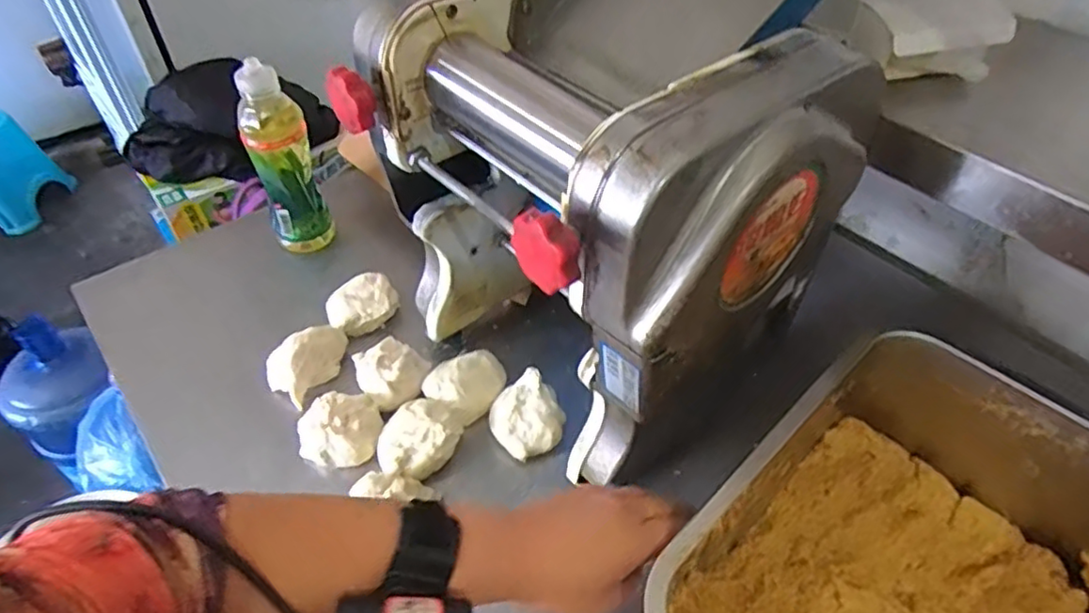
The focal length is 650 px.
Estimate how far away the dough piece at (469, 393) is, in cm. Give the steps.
Edge pixels: (493, 354), (451, 409)
Real size ≈ 6.9 cm
Apparent size = sqrt((493 - 451)^2 + (409 - 354)^2) = 69 px
Distance from the camera = focal length * real size / apparent size = 650 * 6.9 / 69 = 65.0 cm
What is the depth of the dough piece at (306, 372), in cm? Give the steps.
Edge pixels: (275, 391), (340, 328)
Real size ≈ 9.2 cm
Apparent size = sqrt((340 - 275)^2 + (391 - 328)^2) = 91 px
Distance from the camera = focal length * real size / apparent size = 650 * 9.2 / 91 = 65.7 cm
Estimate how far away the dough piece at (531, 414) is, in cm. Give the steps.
Edge pixels: (499, 444), (555, 392)
Real size ≈ 7.2 cm
Apparent size = sqrt((555 - 499)^2 + (444 - 392)^2) = 76 px
Distance from the camera = focal length * real size / apparent size = 650 * 7.2 / 76 = 61.6 cm
